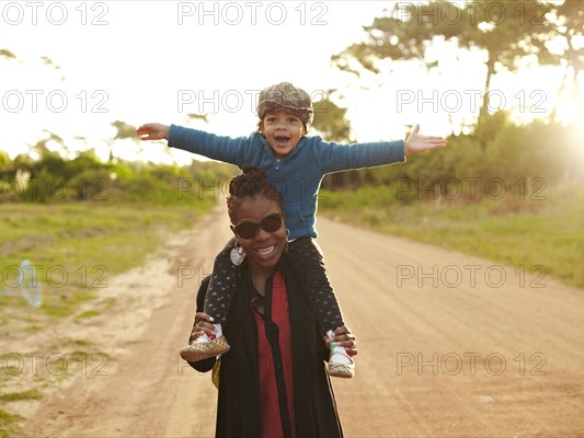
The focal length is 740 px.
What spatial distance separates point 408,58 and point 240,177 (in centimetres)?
3223

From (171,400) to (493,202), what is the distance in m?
20.6

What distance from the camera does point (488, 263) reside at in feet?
47.3

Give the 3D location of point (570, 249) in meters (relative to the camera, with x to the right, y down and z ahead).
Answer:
(5.21, 0.56, 13.92)

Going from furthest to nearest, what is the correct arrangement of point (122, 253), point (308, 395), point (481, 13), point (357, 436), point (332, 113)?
point (332, 113)
point (481, 13)
point (122, 253)
point (357, 436)
point (308, 395)

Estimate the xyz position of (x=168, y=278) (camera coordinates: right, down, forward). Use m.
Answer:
(-2.37, 1.15, 14.19)

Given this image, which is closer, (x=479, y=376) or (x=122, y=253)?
(x=479, y=376)

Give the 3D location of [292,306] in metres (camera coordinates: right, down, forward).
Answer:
(0.00, 0.37, 3.15)

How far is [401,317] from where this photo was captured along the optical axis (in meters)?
9.52

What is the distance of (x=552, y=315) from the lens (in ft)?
30.3

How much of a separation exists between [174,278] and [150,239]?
7.91 metres

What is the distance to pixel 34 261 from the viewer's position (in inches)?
580

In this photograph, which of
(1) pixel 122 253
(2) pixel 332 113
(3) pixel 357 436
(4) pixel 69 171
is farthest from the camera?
(2) pixel 332 113

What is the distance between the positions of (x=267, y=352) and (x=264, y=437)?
1.19 feet

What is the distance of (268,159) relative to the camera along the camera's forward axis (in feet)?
10.9

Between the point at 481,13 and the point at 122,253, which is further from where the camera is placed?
the point at 481,13

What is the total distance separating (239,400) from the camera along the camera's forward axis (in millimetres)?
3127

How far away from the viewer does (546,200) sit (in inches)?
880

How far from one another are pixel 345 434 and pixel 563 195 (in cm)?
1879

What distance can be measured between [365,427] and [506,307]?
196 inches

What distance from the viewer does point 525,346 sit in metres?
7.83

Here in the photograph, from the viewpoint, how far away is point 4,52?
14392 mm

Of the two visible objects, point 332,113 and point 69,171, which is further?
point 332,113
